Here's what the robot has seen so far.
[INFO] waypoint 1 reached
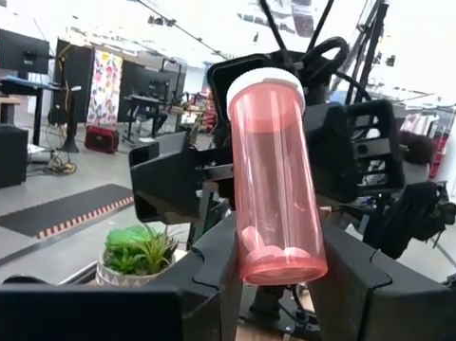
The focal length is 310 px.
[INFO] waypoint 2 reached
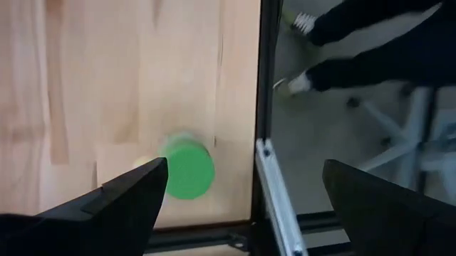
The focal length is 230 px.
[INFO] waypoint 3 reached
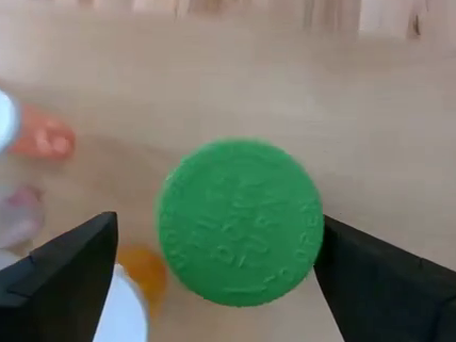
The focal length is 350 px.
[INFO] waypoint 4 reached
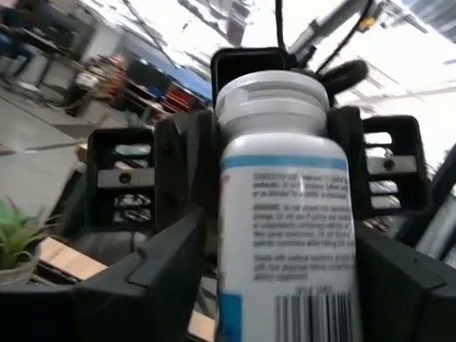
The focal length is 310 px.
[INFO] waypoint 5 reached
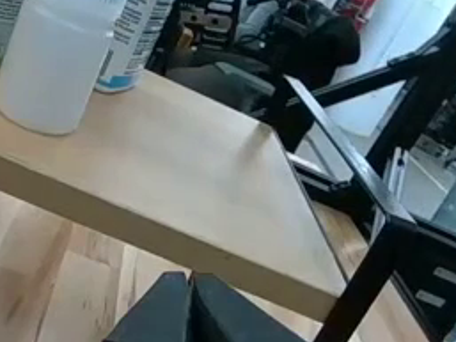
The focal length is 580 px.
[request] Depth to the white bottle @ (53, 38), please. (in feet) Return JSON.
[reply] {"result_ft": 0.6}
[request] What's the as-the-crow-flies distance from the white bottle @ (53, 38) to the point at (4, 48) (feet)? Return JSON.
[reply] {"result_ft": 0.2}
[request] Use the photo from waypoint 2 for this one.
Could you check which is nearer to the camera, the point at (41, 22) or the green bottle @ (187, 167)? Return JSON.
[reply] {"result": "green bottle @ (187, 167)"}
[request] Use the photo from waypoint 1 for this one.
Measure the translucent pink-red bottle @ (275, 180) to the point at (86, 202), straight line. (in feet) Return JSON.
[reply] {"result_ft": 11.2}
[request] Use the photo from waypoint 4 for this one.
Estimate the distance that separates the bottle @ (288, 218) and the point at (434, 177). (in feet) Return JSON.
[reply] {"result_ft": 1.9}
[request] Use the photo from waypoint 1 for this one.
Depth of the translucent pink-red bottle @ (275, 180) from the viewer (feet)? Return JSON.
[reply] {"result_ft": 0.3}
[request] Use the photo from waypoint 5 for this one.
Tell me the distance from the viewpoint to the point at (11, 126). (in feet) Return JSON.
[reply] {"result_ft": 0.7}
